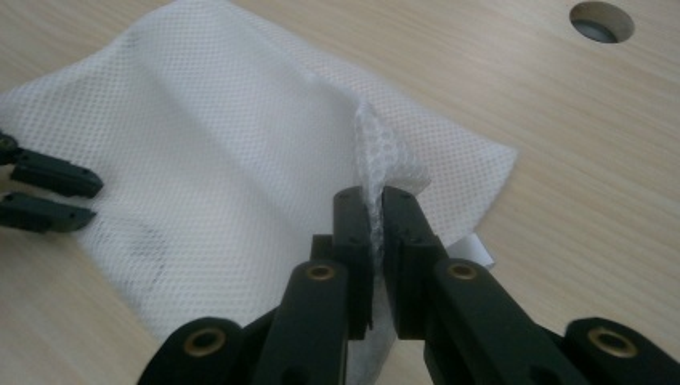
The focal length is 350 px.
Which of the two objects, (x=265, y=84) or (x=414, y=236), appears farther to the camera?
(x=265, y=84)

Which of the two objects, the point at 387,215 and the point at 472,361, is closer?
the point at 472,361

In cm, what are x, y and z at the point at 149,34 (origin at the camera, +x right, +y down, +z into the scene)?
(-14.6, -12.2, 26.7)

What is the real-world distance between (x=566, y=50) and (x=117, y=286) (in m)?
0.347

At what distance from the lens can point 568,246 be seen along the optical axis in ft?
0.664

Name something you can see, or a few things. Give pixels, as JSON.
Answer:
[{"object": "small white tag", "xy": [472, 251]}, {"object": "mesh cloth", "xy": [225, 135]}]

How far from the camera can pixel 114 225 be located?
0.693 feet

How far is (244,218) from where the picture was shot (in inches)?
8.38

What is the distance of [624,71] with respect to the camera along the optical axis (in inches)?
9.97

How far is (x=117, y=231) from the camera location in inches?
8.25

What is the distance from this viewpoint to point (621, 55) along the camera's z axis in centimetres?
25.9

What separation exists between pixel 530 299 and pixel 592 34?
222 millimetres

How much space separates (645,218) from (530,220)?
0.069m

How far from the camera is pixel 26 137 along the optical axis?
0.755ft

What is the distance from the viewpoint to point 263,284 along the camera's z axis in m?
0.196

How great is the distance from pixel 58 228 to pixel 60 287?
1.37 inches

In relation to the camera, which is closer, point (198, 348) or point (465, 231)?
point (198, 348)

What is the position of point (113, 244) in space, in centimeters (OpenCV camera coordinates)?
(-13.5, 3.1, 20.6)
